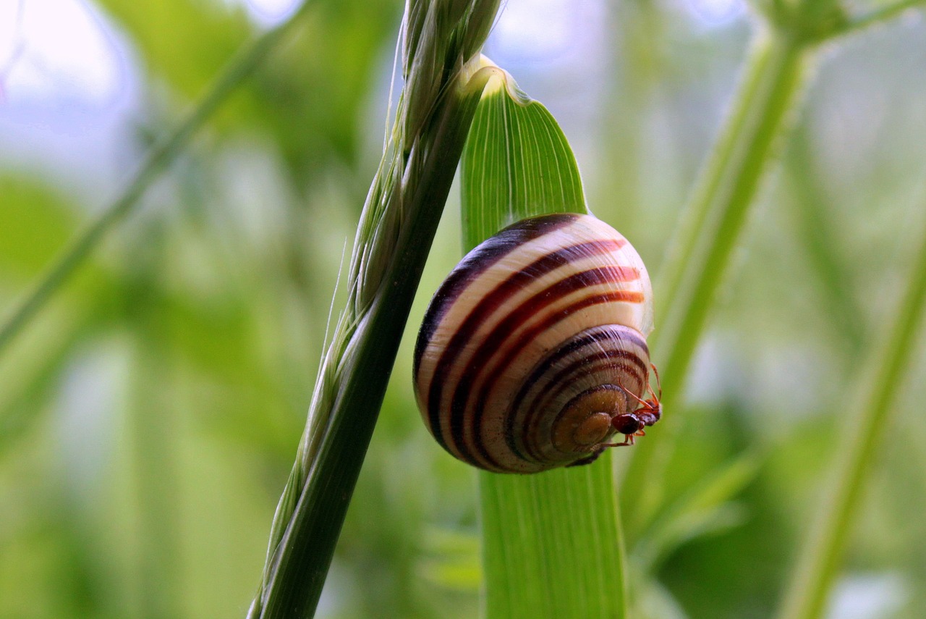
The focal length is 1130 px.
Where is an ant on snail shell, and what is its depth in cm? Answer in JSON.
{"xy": [631, 420], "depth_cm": 8.8}
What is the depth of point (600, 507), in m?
0.087
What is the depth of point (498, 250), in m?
0.081
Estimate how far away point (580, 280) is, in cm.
8.4
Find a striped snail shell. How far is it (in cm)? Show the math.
Pixel: (538, 347)
Edge pixels: (469, 462), (610, 227)
Span in the image = √((610 - 469)² + (462 - 227)²) = 274 px
Real span ≈ 2.0 cm
Distance = focal length · real span / span in the image = 1130 · 2.0 / 274 = 8.2 cm
